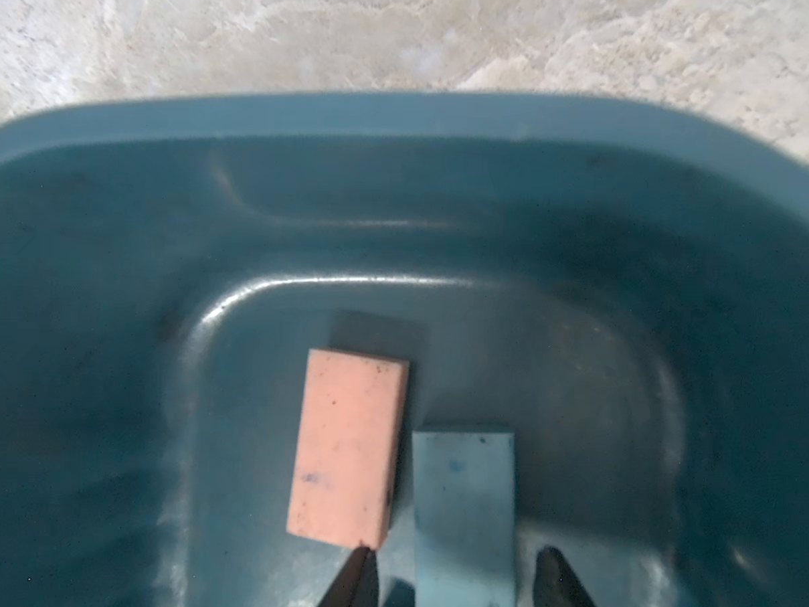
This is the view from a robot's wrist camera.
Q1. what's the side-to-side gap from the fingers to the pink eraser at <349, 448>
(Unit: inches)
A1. Roughly 1.1 in to the left.

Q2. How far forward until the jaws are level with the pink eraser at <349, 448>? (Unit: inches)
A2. 1.0 in forward.

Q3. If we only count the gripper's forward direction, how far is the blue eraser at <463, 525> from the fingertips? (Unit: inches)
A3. Something like 0.6 in.

